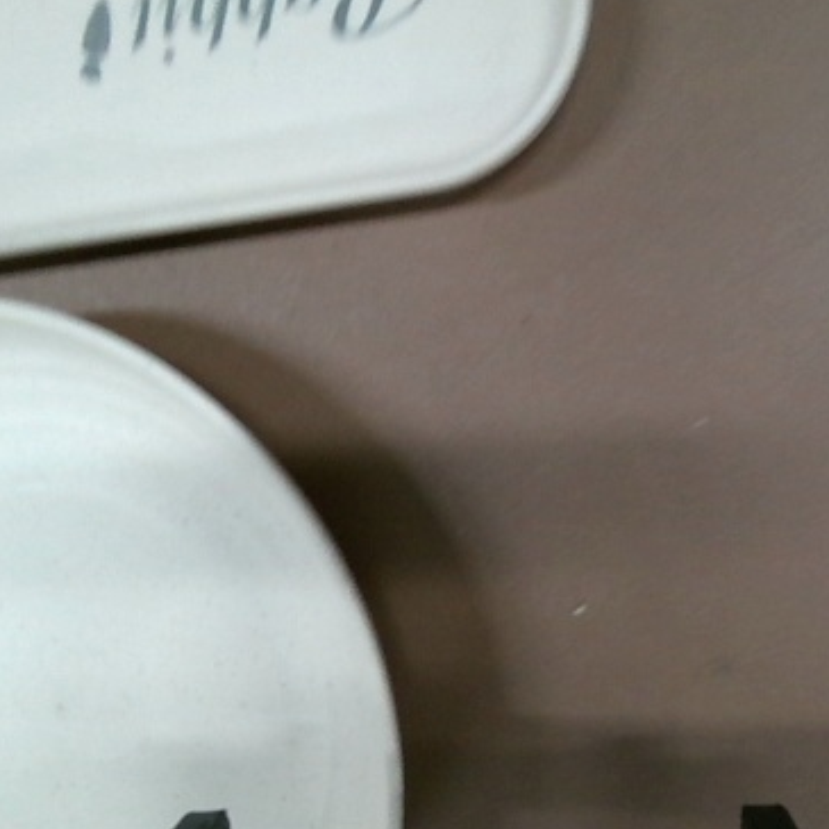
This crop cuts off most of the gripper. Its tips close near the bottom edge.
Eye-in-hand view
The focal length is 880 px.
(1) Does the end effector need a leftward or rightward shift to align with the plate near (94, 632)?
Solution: left
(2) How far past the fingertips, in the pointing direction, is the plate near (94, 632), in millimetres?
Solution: 55
